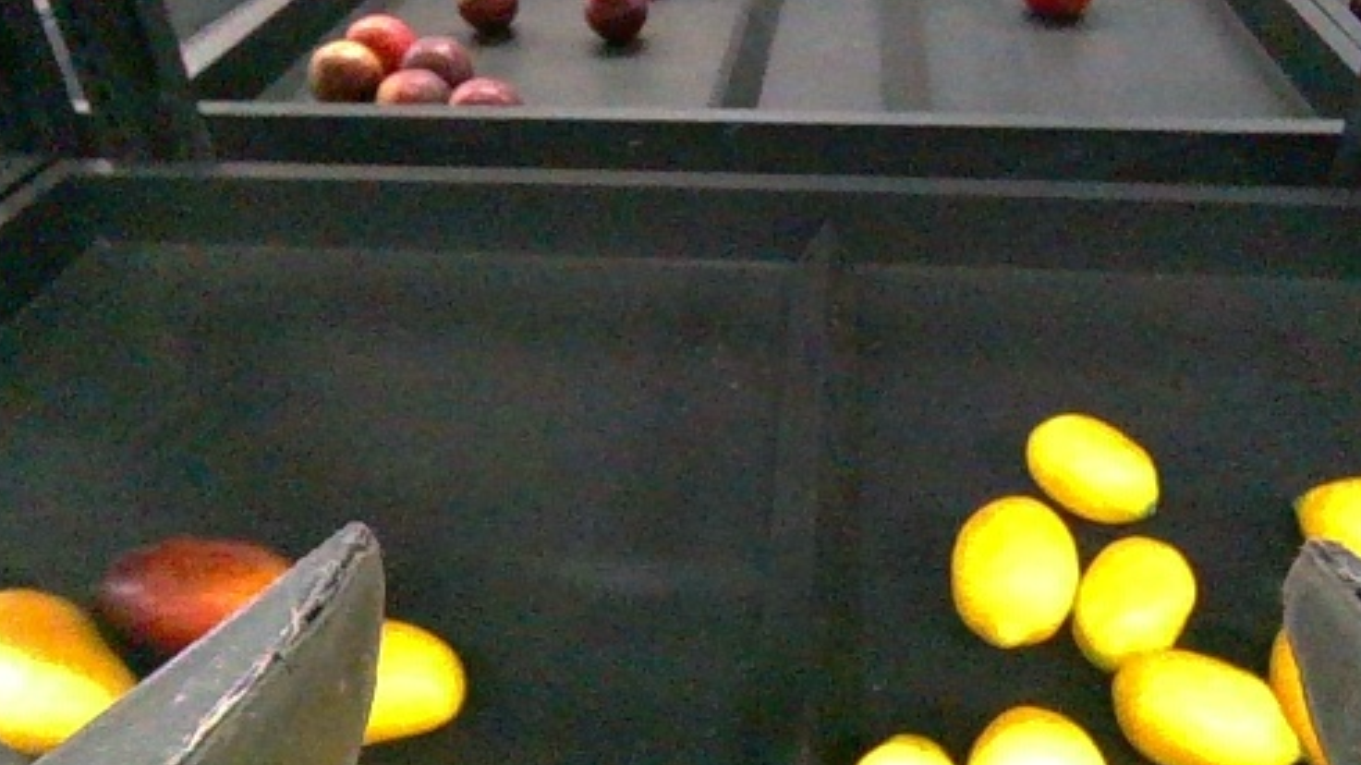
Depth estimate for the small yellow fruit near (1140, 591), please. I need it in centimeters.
It's about 58.2 cm away.
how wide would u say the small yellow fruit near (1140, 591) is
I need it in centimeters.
That'd be about 5.5 cm.
